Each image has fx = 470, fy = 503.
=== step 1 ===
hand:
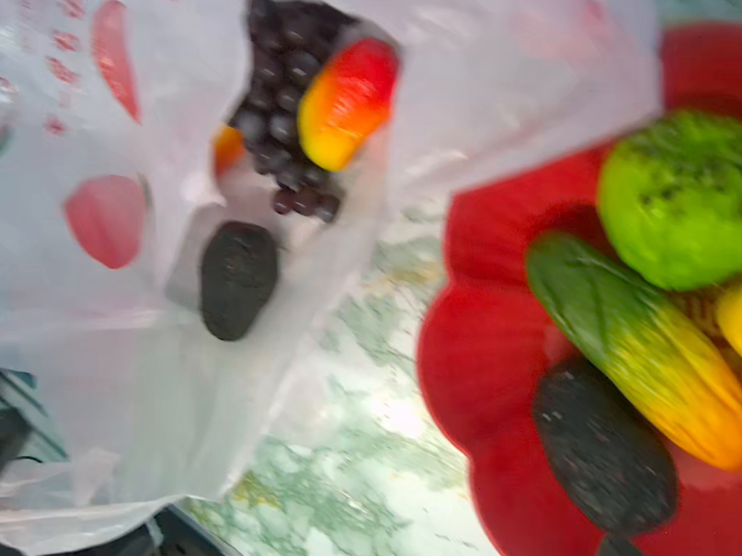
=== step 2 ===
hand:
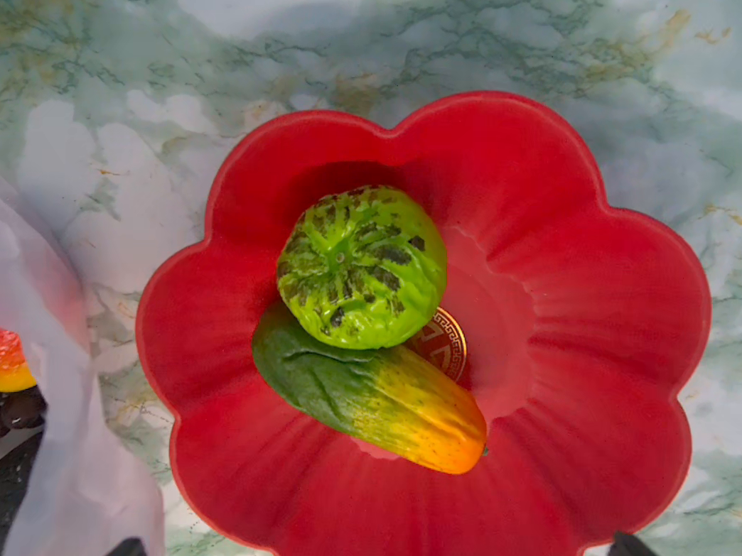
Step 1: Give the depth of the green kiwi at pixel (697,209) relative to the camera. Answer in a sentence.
Relative to the camera, the green kiwi at pixel (697,209) sits at a depth of 17.7 centimetres.
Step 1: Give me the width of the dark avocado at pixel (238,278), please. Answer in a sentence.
The true width of the dark avocado at pixel (238,278) is 5.4 centimetres.
